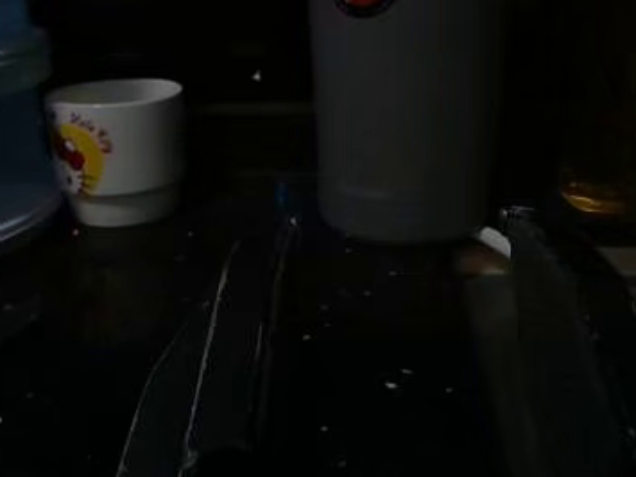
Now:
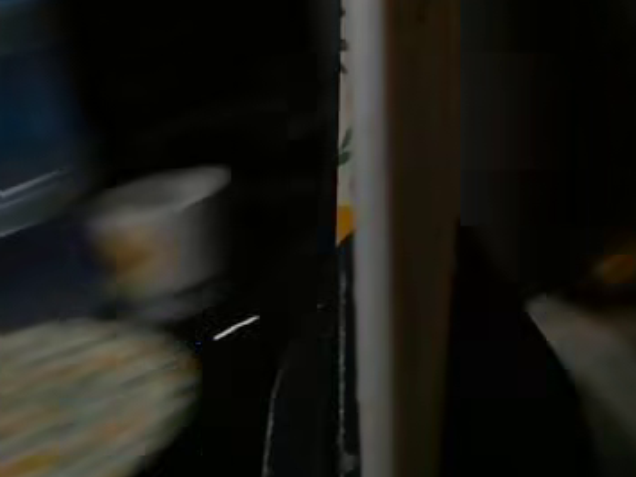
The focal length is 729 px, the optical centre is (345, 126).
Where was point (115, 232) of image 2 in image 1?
[64, 124]
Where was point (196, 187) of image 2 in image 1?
[152, 93]
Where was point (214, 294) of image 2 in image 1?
[161, 205]
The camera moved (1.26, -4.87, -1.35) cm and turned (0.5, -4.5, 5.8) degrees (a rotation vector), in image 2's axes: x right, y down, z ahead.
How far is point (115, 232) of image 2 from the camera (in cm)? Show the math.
Match in image 1: (64, 124)
Lens distortion: small
Corrected for the turn = (64, 124) rotated by (-0.5, 4.5, -5.8) degrees = (129, 155)
Shift in y = 155 - 232 = -77 px
Pixels from centre = 155 - 126 = 29 px
Depth = (focal length * move down - pixels from centre * move ahead) / shift = (729 * (-4.87) - 29 * (-1.35)) / (-77) = (-3550.23 - (-39.15)) / (-77) = -3511.08 / (-77) = 45.6 cm
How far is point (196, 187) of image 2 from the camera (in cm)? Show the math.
Match in image 1: (152, 93)
Lens distortion: small
Corrected for the turn = (152, 93) rotated by (-0.5, 4.5, -5.8) degrees = (210, 116)
Shift in y = 116 - 187 = -71 px
Pixels from centre = 116 - 126 = -10 px
Depth = (focal length * move down - pixels from centre * move ahead) / shift = (729 * (-4.87) - (-10) * (-1.35)) / (-71) = (-3550.23 - 13.5) / (-71) = -3563.73 / (-71) = 50.2 cm
